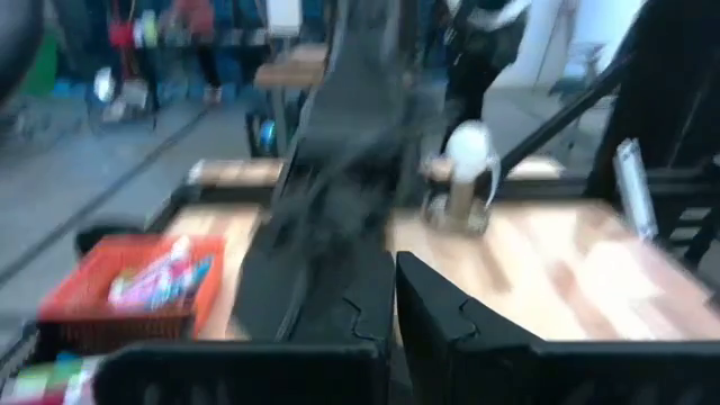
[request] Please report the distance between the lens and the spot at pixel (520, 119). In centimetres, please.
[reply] 355.4 cm
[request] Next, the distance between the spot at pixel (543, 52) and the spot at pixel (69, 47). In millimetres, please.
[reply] 5157 mm
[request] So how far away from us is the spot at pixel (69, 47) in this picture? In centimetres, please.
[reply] 376.2 cm
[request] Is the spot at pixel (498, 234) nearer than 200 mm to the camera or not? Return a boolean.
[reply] false
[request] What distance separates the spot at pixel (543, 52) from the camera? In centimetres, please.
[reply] 413.6 cm
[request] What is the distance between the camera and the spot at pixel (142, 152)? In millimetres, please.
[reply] 3162 mm
